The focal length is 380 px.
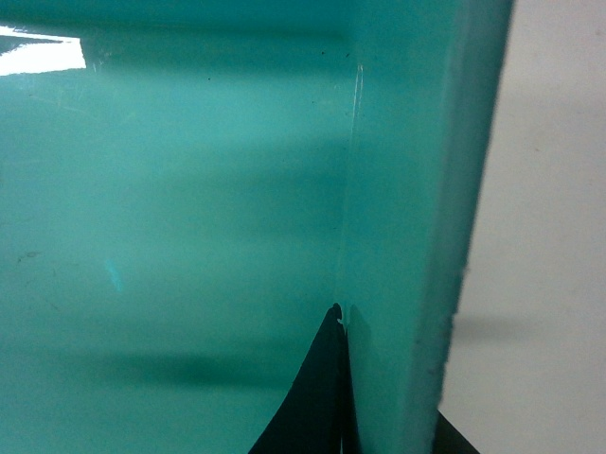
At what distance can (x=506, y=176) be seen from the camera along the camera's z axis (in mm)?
141

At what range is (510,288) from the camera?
150 millimetres

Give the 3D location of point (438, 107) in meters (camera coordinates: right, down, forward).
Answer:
(0.026, -0.025, 0.075)

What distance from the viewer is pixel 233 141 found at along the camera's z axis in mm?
139

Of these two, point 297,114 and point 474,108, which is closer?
point 474,108

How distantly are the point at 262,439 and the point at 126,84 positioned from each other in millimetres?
129

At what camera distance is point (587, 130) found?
0.139 metres

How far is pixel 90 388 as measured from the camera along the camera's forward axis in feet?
0.533

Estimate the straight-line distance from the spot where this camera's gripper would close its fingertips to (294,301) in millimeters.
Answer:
52

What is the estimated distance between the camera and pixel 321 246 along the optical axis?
145mm

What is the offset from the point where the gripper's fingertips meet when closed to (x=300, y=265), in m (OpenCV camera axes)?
(-0.013, -0.011, 0.047)

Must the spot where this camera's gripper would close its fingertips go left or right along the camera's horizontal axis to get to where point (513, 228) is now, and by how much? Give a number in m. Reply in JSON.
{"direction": "right", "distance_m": 0.069}

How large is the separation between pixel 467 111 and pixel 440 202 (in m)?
0.030

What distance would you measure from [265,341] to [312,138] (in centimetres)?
8.3

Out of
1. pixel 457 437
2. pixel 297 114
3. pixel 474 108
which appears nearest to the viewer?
pixel 457 437

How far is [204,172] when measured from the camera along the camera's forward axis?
0.466 ft

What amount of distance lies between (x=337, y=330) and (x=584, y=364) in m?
0.134

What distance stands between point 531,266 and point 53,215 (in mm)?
189

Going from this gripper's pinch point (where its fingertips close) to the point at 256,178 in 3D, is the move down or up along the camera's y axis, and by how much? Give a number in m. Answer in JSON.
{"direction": "up", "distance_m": 0.044}

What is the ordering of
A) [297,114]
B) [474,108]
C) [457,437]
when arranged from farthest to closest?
[297,114]
[474,108]
[457,437]

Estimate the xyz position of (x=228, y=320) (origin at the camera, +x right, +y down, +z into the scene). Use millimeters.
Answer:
(-33, 35, 155)

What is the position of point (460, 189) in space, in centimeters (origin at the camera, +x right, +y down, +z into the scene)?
(4.3, -1.3, 10.8)

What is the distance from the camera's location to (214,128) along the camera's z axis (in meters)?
0.138

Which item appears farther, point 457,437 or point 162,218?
point 162,218

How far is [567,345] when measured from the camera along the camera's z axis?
15.6 centimetres

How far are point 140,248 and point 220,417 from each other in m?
0.079
